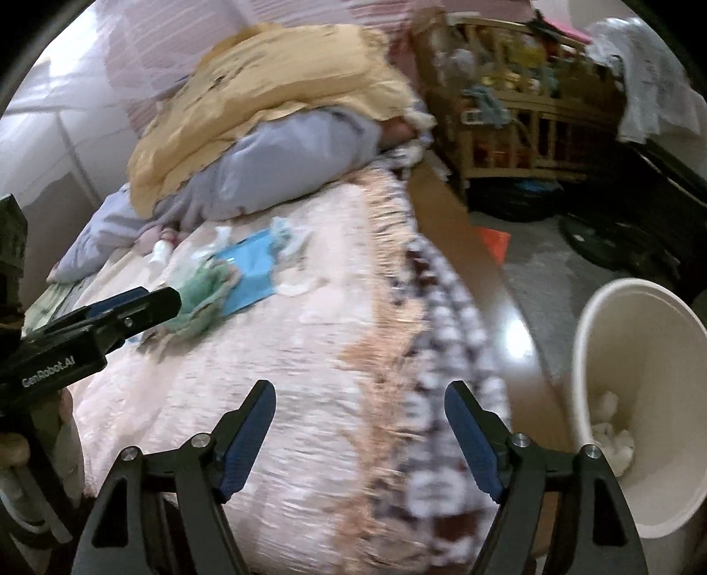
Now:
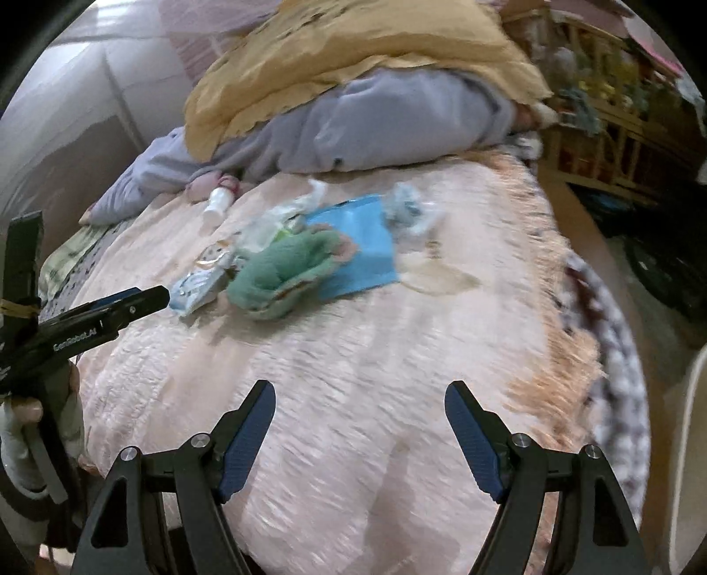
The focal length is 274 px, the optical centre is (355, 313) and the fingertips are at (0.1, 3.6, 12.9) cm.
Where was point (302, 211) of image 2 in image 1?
[215, 252]
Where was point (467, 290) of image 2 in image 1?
[318, 288]
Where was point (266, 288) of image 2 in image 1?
[185, 313]
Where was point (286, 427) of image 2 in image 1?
[197, 403]
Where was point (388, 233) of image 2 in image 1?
[270, 258]
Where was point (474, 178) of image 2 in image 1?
[341, 198]
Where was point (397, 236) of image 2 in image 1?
[278, 258]
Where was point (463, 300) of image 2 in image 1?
[314, 296]
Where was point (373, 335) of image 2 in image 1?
[253, 333]
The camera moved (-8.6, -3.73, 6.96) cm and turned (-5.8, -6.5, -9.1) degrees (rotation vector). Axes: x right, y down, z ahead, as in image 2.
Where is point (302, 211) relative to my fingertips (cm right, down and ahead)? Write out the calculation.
Match in image 1: (215, 252)
Lens distortion: too large to triangulate
Estimated depth: about 29.5 cm
Right of the camera: about -6.1 cm
Down from the camera: about -11.7 cm
Offset = (right, down, depth) - fingertips = (-6.1, -11.7, 29.5) - (0.1, 3.6, 12.9) = (-6.2, -15.3, 16.6) cm
Is that point where the fingertips would close? no
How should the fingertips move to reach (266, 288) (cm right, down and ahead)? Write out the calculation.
Match in image 1: (185, 313)
Lens distortion: too large to triangulate
Estimated depth: about 22.5 cm
Right of the camera: about -7.6 cm
Down from the camera: about -2.2 cm
Offset = (right, down, depth) - fingertips = (-7.6, -2.2, 22.5) - (0.1, 3.6, 12.9) = (-7.7, -5.8, 9.6) cm
Is that point where the fingertips would close? no
